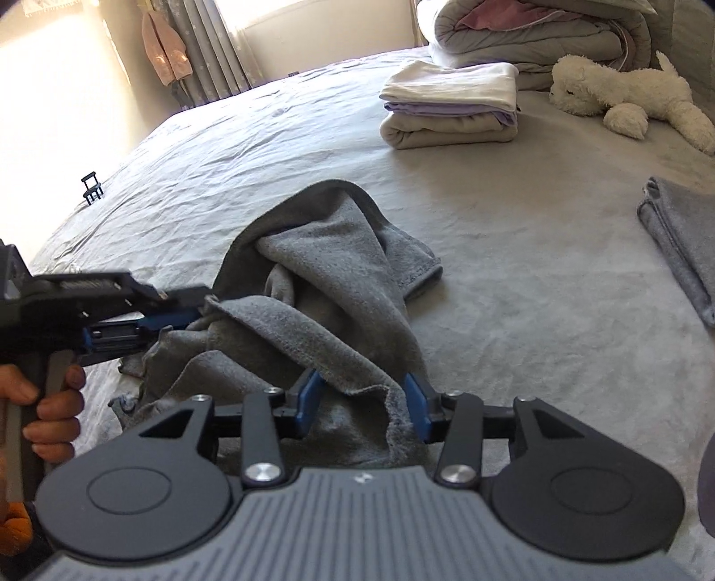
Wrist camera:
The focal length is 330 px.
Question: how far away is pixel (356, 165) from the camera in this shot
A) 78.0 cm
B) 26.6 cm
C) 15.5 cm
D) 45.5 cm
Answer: D

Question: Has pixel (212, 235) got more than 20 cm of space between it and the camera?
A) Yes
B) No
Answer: A

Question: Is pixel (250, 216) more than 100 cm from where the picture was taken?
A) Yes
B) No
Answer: B

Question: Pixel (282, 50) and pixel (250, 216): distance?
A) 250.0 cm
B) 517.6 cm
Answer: A

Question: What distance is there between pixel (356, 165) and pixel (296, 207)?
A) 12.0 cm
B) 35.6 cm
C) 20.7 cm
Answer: C

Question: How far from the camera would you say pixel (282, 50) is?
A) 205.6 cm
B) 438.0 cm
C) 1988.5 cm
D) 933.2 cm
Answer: A

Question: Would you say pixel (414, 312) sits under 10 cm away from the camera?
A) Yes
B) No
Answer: B

